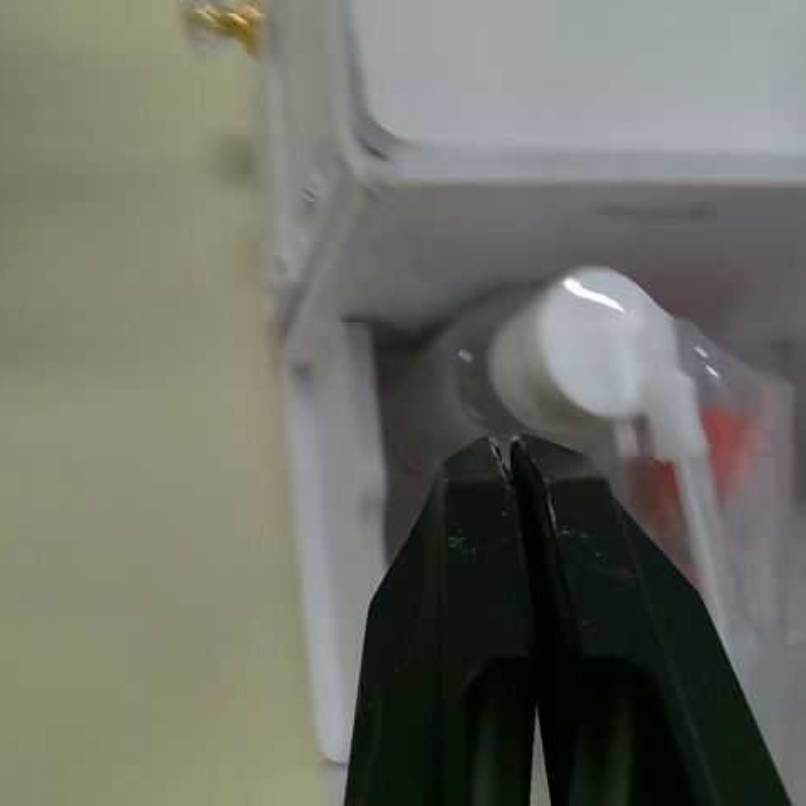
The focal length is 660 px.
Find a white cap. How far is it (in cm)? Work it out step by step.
Pixel: (585, 356)
Edge pixels: (497, 334), (681, 372)
Size in pixels = √((681 - 497)² + (372 - 334)²) = 188 px
Real size ≈ 3.1 cm
Distance from the camera = focal length · real size / size in pixels = 660 · 3.1 / 188 = 10.9 cm
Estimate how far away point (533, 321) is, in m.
0.103
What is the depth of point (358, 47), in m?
0.084
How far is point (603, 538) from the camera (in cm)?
6.7
